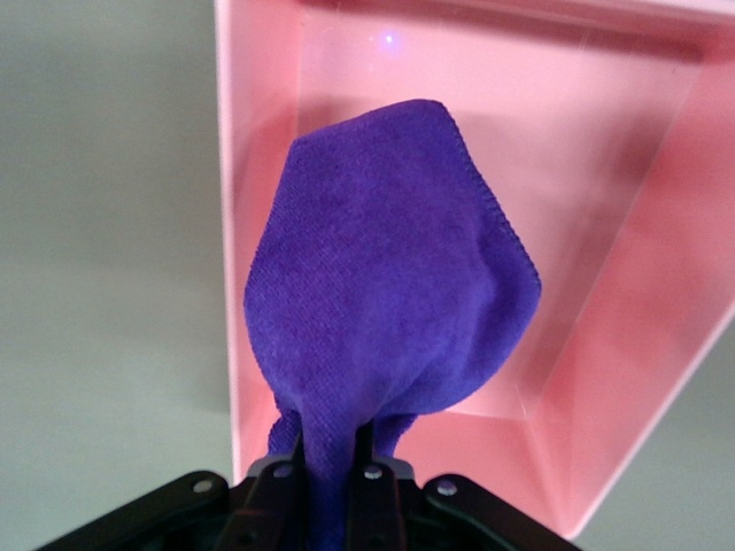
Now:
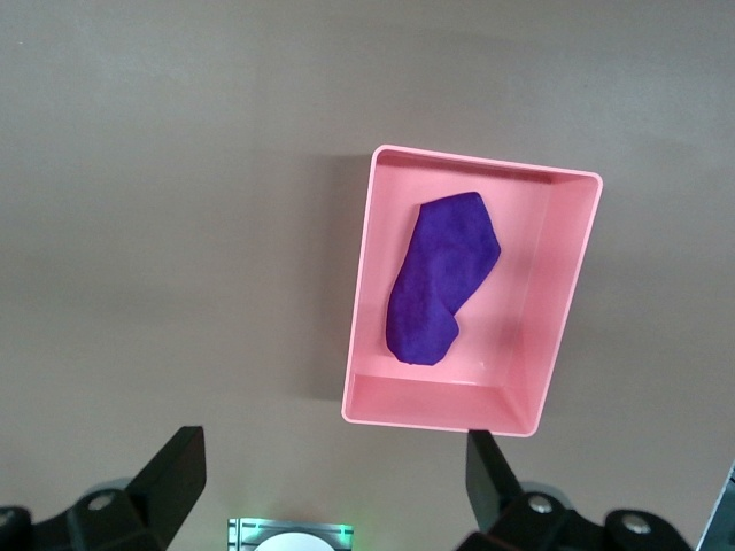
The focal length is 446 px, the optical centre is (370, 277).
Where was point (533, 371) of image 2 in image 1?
[586, 435]
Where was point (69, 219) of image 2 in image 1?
out of view
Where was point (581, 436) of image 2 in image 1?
[638, 486]
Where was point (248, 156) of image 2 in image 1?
out of view
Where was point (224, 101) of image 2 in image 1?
out of view
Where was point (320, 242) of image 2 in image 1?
[201, 174]
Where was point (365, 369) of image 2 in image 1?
hidden
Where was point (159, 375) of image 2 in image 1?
out of view
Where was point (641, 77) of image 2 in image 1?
out of view
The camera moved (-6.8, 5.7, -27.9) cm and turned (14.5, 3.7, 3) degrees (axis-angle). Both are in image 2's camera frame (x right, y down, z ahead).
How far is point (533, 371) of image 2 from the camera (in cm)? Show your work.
Same point in image 1: (586, 435)
Lens distortion: small
With the camera's turn undone = (586, 435) rotated by (-14.5, -3.7, -3) degrees = (588, 557)
Shift in y = 557 − 371 = 186 px
Pixels from centre = 557 − 277 = 280 px
Depth = (focal length × move down − pixels from centre × move ahead) ÷ shift = (446 × 5.7 − 280 × (-27.9)) ÷ 186 = (2542.2 − (-7812)) ÷ 186 = 10354.2 ÷ 186 = 55.7 cm
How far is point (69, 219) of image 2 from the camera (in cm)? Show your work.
Same point in image 1: out of view, so can't triangulate
Depth by eye ≈ 54.8 cm
